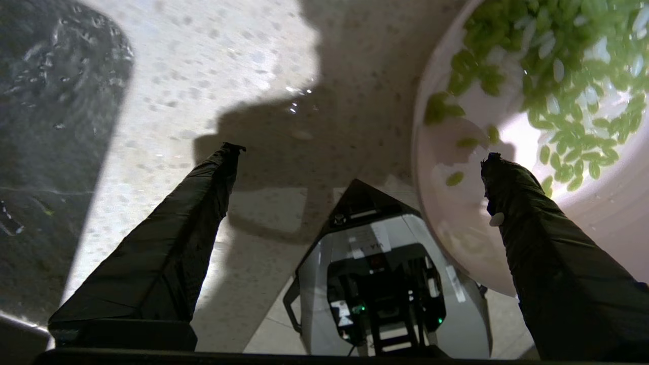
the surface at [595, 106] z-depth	13.2 centimeters
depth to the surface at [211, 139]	13.6 centimeters
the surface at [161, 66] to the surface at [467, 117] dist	12.0 centimeters
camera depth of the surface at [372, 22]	12.0 centimeters
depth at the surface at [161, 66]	12.4 centimeters
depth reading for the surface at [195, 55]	12.3 centimeters
